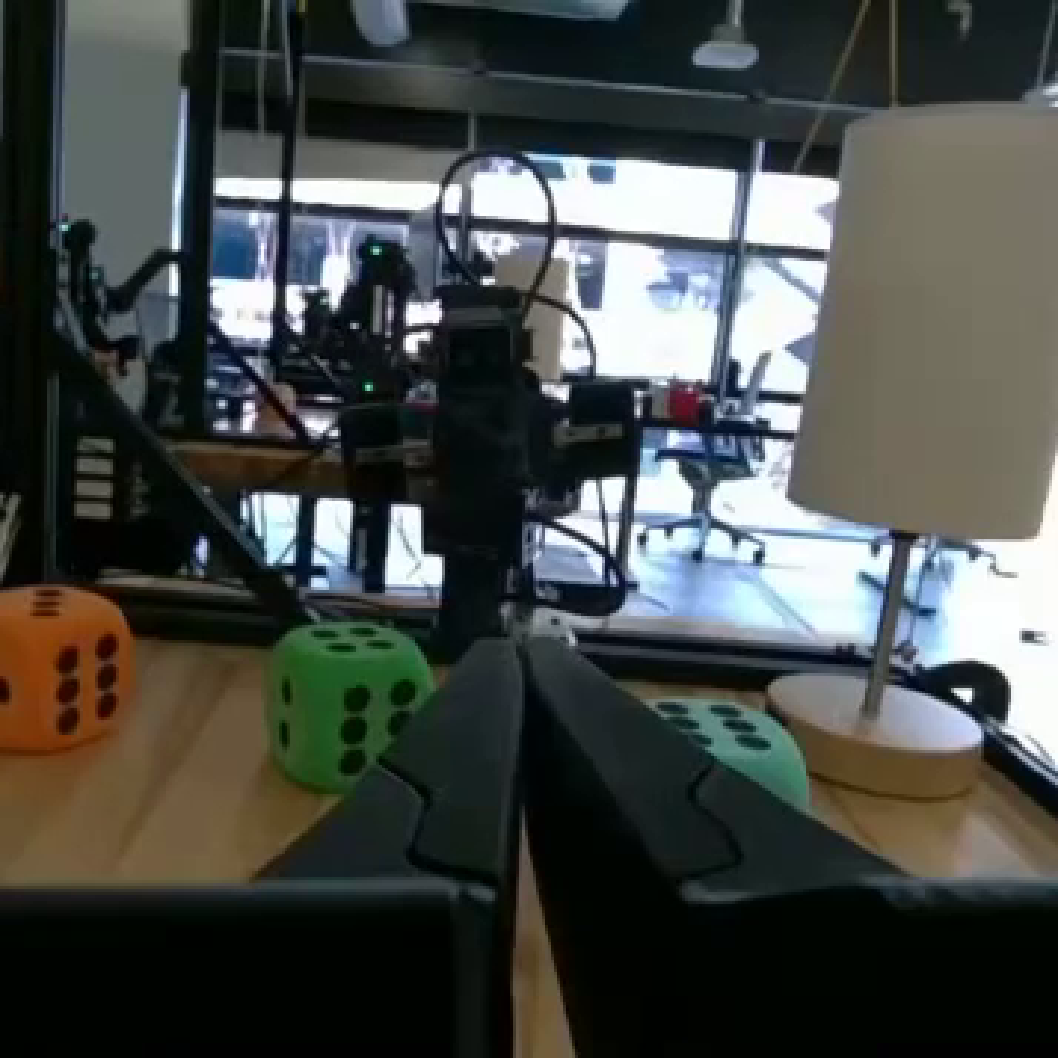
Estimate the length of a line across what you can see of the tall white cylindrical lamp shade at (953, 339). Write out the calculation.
Real size ≈ 23.5 cm
Edge pixels: (923, 530), (991, 106)
Apparent size = √((991 − 923)² + (530 − 106)²) = 429 px
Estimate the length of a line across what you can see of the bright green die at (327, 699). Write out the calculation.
Real size ≈ 10.0 cm
Edge pixels: (277, 756), (392, 629)
Apparent size = √((392 − 277)² + (756 − 629)²) = 171 px
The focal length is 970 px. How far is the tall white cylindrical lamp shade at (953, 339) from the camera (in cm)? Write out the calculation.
Depth = focal length × real size ÷ apparent size = 970 × 23.5 ÷ 429 = 53.1 cm
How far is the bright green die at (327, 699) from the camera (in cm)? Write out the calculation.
Depth = focal length × real size ÷ apparent size = 970 × 10.0 ÷ 171 = 56.7 cm
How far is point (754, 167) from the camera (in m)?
4.59
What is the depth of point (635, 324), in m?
4.73
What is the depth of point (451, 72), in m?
4.67
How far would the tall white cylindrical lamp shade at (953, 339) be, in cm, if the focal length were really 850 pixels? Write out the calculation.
Depth = focal length × real size ÷ apparent size = 850 × 23.5 ÷ 429 = 46.6 cm
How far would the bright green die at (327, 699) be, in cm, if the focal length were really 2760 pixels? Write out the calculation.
Depth = focal length × real size ÷ apparent size = 2760 × 10.0 ÷ 171 = 161.4 cm
